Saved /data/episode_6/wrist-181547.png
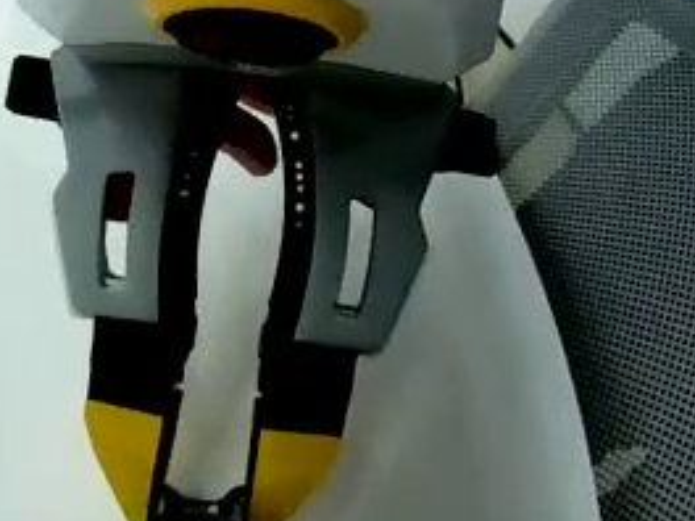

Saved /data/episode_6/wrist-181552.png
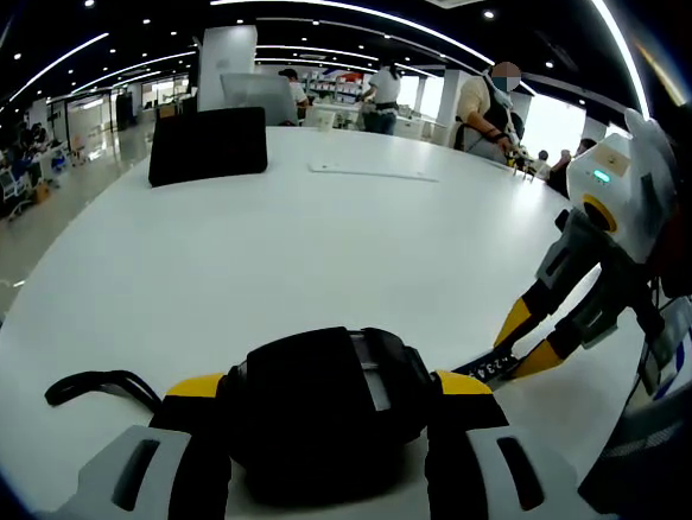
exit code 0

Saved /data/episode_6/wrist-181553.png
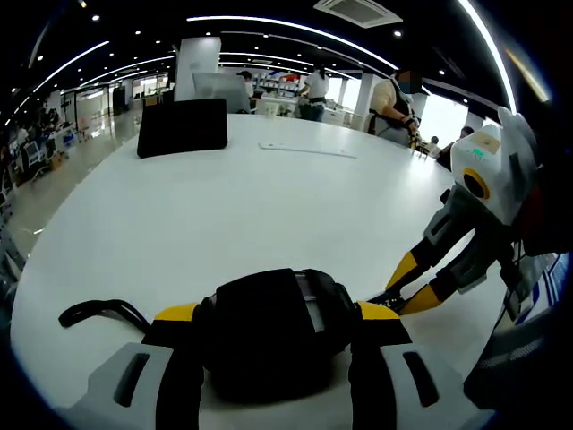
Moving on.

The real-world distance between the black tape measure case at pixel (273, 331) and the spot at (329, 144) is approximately 650 mm.
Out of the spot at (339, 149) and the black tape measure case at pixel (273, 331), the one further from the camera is the spot at (339, 149).
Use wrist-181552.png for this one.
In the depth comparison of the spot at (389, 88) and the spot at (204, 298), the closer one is the spot at (204, 298).
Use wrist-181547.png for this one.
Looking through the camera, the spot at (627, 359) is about 253 mm away.
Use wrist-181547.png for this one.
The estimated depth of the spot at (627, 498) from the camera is 217 mm.
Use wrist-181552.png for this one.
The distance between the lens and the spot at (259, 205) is 322 mm.
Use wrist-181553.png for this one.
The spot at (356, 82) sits 4560 mm from the camera.
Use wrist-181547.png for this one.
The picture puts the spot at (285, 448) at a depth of 135 mm.
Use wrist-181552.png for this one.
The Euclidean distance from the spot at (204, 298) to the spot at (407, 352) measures 171 mm.
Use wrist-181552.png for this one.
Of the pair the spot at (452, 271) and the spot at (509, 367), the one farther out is the spot at (452, 271).
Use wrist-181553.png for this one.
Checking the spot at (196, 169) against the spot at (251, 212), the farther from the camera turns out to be the spot at (196, 169).
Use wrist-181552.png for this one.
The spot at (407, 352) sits 85 mm from the camera.
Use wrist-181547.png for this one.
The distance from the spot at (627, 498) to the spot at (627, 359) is 67 mm.
